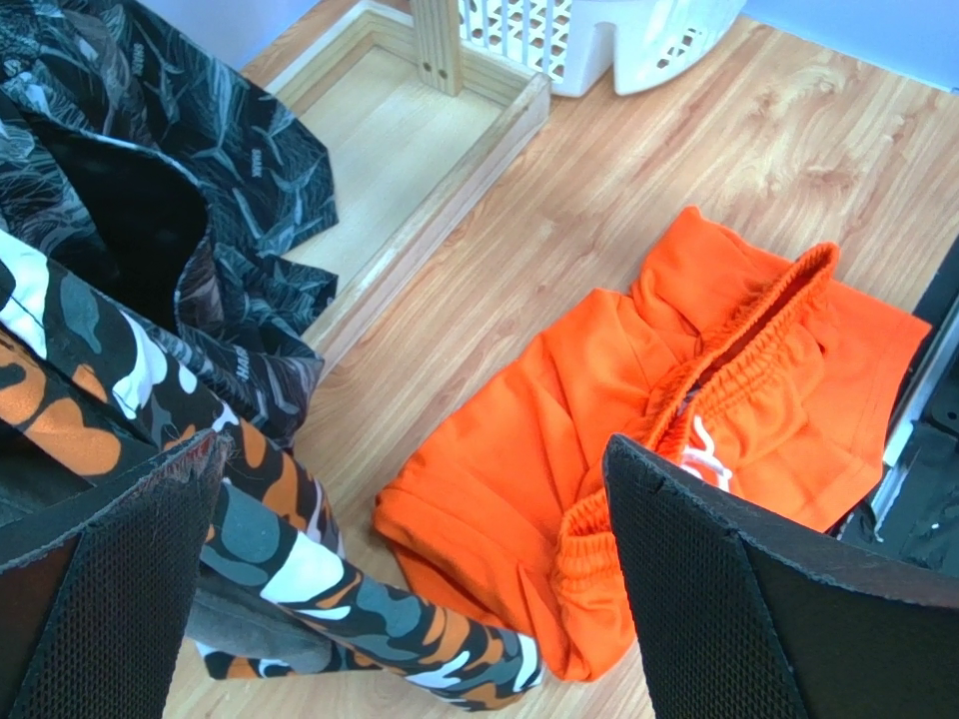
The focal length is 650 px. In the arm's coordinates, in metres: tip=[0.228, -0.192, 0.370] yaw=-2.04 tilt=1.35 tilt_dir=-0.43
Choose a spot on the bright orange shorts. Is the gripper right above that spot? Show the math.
Bright orange shorts: at (667, 389)
Going straight down, the gripper lands at: (477, 614)
Offset right in the image ≈ 0.149 m
Offset up in the image ≈ 0.154 m
Image right, in the arm's axes = (cos(yaw), sin(yaw)) = (cos(-2.04), sin(-2.04)) = (-0.452, -0.892)
Image up, in the arm's axes = (-sin(yaw), cos(yaw)) = (0.892, -0.452)
Move = offset right · image right + offset up · image up = 0.149 · (-0.452, -0.892) + 0.154 · (0.892, -0.452) = (0.070, -0.203) m
Target = tip + move = (0.228, -0.192) + (0.070, -0.203) = (0.298, -0.395) m
Length of the move = √(0.070² + (-0.203)²) = 0.215 m
Lined up (within 0.02 m)? 0.215 ≥ 0.02, so no
